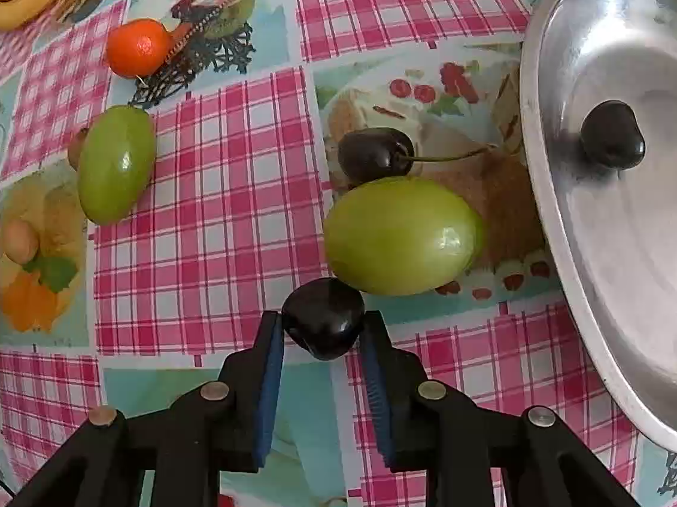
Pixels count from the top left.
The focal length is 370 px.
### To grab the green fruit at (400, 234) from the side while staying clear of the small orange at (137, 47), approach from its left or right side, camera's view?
right

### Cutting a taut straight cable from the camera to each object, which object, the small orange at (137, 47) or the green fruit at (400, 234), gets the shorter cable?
the green fruit

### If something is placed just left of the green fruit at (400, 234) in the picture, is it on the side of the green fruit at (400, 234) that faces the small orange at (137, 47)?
yes

